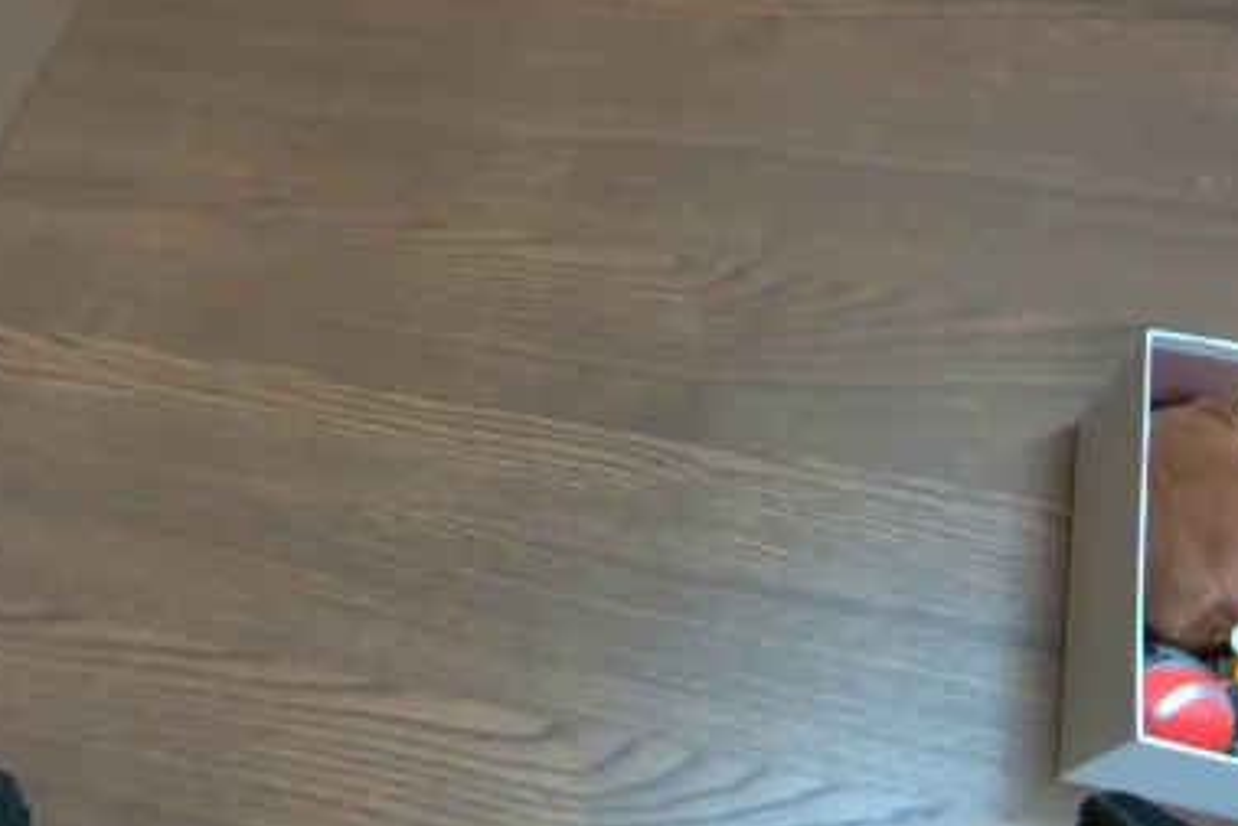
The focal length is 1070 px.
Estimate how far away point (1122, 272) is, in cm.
60.3
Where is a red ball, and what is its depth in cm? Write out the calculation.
Position in the image: (1187, 706)
Opposite edges: (1189, 657), (1189, 746)
Size in pixels = 746 - 657 = 89 px
True size ≈ 3.7 cm
Distance from the camera = focal length × true size / size in pixels = 1070 × 3.7 / 89 = 44.5 cm
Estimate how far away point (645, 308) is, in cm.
61.5
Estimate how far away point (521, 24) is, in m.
0.723
